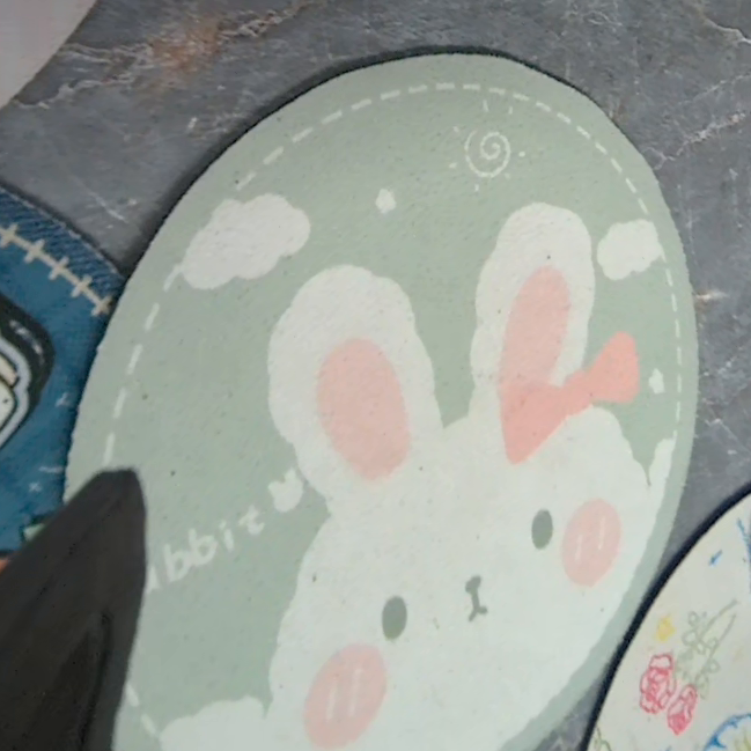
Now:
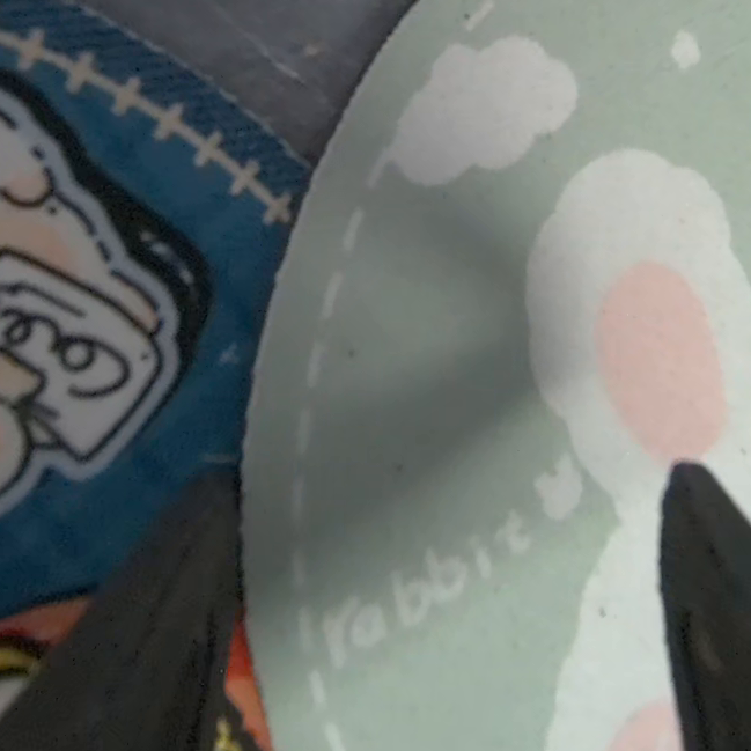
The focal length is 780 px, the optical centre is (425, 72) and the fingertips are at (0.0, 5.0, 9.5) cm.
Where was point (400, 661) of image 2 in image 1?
[166, 606]
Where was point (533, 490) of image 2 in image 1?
[267, 491]
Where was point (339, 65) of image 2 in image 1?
[151, 211]
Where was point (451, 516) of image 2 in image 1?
[208, 507]
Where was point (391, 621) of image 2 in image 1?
[161, 578]
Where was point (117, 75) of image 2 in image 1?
[3, 222]
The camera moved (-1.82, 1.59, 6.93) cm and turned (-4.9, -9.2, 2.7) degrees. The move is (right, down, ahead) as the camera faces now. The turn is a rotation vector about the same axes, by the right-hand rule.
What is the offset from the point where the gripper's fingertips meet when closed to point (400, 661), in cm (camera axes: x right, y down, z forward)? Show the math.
Same point in image 1: (166, 606)
Lens distortion: small
With the camera's turn undone = (166, 606) rotated by (4.9, 9.2, -2.7) degrees = (330, 504)
Parallax in y = 504 − 661 = -157 px
Pixels from centre = 504 − 72 = 432 px
Depth = (focal length × move down − pixels from centre × move ahead) ÷ parallax = (780 × 1.59 − 432 × 6.93) ÷ (-157) = (1240.2 − 2993.76) ÷ (-157) = -1753.56 ÷ (-157) = 11.2 cm
Right of the camera ≈ -0.4 cm
Down from the camera ≈ 8.0 cm
Offset = (right, down, depth) − fingertips = (-0.4, 8.0, 11.2) − (0.0, 5.0, 9.5) = (-0.4, 3.0, 1.7) cm
If I closed now, would that point be between the fingertips? no
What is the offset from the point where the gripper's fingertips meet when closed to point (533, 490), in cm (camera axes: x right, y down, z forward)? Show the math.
Same point in image 1: (267, 491)
Lens distortion: small
With the camera's turn undone = (267, 491) rotated by (4.9, 9.2, -2.7) degrees = (415, 406)
Parallax in x = 415 − 533 = -118 px
Pixels from centre = 415 − 425 = -10 px
Depth = (focal length × move right − pixels from centre × move ahead) ÷ parallax = (780 × (-1.82) − (-10) × 6.93) ÷ (-118) = (-1419.6 − (-69.3)) ÷ (-118) = -1350.3 ÷ (-118) = 11.4 cm
Right of the camera ≈ 1.6 cm
Down from the camera ≈ 5.7 cm
Offset = (right, down, depth) − fingertips = (1.6, 5.7, 11.4) − (0.0, 5.0, 9.5) = (1.6, 0.7, 1.9) cm
If I closed now, would that point be between the fingertips? maybe
